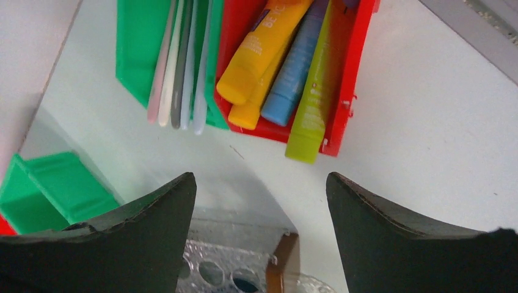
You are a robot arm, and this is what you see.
How far would my fingertips travel in a straight line to get to the lime green toothpaste tube, in cm? Round it. 11
How far is it, along the gripper's heading, from the fingertips to the red box @ [269, 129], in cm? Round it. 10
Is the arm lined up on the red box @ [269, 129], give or take 3.5 cm? Reply YES or NO. NO.
